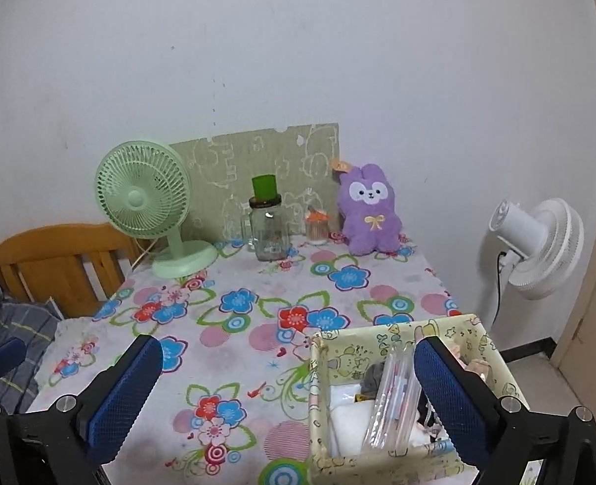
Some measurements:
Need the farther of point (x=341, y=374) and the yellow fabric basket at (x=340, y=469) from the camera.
Point (x=341, y=374)
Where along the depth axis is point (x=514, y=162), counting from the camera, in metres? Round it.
0.71 metres
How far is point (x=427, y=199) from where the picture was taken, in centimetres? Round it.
77 centimetres
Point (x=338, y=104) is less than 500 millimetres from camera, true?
Nope
